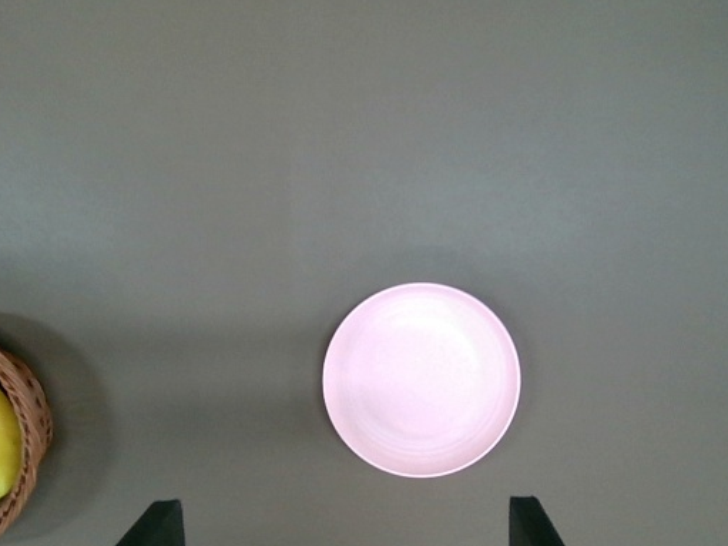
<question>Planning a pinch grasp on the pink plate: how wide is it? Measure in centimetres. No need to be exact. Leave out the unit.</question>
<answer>20</answer>
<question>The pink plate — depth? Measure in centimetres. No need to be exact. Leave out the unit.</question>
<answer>57</answer>
